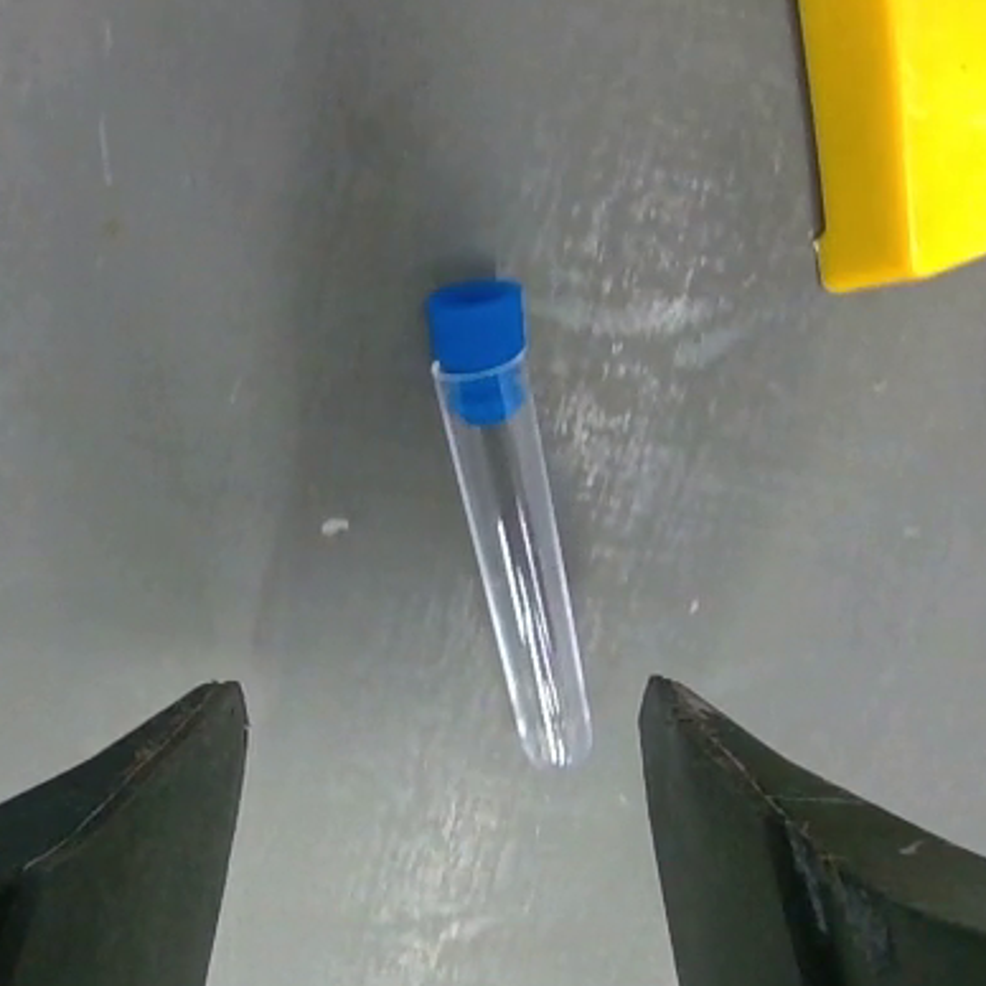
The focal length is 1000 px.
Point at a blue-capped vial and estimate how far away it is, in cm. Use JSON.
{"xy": [479, 321], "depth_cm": 12.8}
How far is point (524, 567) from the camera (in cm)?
16.0
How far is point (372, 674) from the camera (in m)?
0.17
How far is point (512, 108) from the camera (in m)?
0.13
